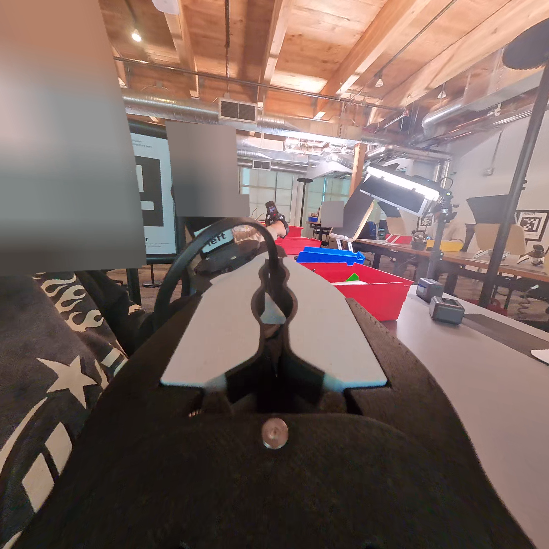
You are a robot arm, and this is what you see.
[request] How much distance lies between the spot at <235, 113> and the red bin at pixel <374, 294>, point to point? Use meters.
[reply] 4.659 meters
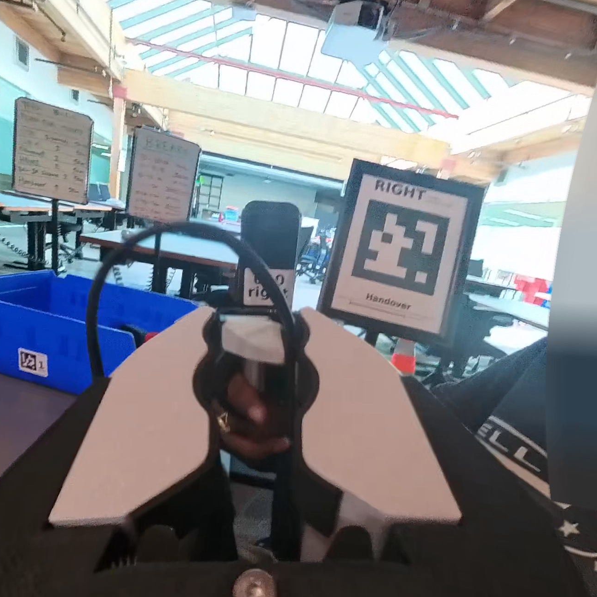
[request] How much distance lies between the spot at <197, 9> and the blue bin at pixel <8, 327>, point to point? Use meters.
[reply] 6.156 meters
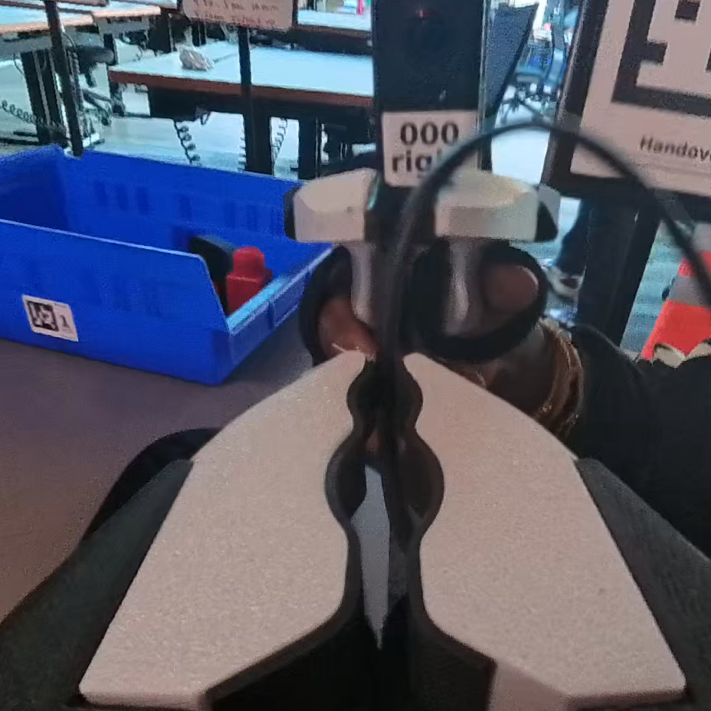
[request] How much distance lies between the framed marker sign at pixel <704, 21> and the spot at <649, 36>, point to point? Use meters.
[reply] 0.048 meters
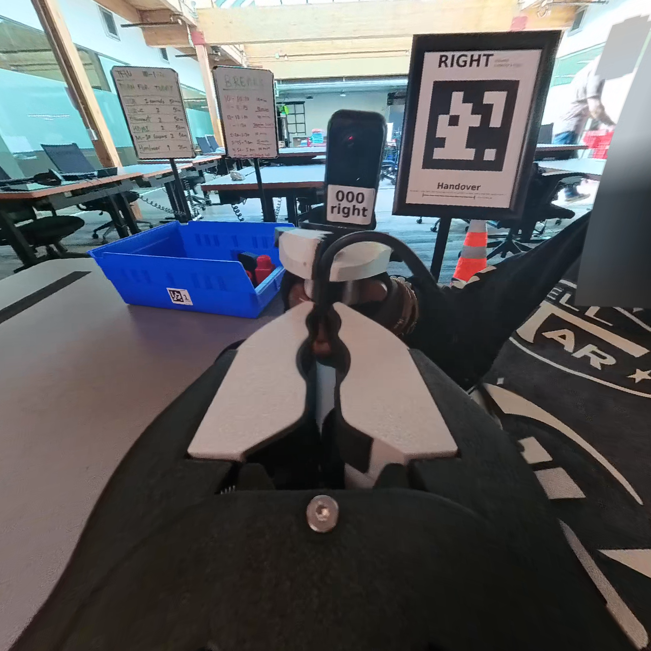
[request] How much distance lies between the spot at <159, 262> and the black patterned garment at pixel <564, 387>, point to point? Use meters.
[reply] 0.498 meters
